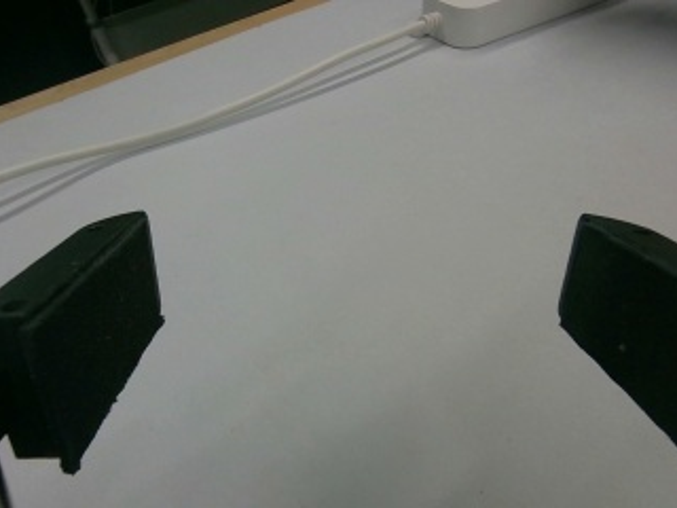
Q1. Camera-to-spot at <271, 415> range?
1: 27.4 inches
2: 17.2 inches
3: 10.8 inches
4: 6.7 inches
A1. 4

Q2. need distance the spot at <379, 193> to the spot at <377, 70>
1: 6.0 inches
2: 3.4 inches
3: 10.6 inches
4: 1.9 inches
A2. 1

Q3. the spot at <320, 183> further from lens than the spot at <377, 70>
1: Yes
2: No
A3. 2

